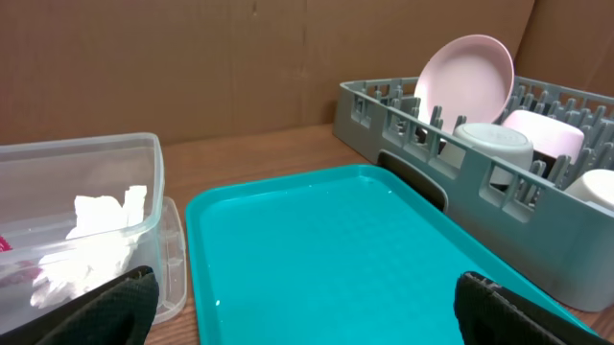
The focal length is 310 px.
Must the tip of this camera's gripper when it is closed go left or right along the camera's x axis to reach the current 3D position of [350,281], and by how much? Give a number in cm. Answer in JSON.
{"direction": "right", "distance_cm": 4.4}

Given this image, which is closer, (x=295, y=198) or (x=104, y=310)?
(x=104, y=310)

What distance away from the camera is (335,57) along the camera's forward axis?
64.1 cm

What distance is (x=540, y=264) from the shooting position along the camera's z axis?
1.038 feet

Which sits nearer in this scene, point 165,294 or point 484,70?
point 165,294

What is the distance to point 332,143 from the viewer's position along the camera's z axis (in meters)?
0.614

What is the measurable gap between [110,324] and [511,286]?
353 mm

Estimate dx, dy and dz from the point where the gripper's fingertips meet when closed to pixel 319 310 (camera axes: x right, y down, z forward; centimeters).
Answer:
(1.2, 9.1, 18.7)

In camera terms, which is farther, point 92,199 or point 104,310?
point 92,199

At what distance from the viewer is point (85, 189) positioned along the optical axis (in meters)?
0.355

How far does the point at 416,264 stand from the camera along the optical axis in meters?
0.334

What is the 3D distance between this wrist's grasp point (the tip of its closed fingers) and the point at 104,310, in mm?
52

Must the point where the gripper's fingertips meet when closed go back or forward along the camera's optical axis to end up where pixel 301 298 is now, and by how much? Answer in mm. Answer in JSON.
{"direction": "forward", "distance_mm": 197}

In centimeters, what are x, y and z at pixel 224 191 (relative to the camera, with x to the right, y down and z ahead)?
(-11.4, 2.4, 42.1)

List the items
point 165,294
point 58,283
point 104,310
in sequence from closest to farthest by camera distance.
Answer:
point 104,310
point 58,283
point 165,294

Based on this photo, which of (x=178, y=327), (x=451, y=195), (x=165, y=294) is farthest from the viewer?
(x=451, y=195)

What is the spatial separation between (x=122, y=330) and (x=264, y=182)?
36.4cm

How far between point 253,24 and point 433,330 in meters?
0.526

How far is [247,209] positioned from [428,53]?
59.2cm

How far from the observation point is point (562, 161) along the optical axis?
38.5 centimetres

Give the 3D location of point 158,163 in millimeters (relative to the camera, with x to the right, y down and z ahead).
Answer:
(-146, -10, 304)

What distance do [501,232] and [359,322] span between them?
0.656 ft

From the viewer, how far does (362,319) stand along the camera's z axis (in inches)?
10.85

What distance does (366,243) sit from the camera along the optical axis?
36.0 centimetres

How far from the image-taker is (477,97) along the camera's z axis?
528 millimetres

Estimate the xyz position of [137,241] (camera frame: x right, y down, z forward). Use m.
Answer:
(-0.120, 0.048, 0.217)

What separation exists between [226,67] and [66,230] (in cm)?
35.4
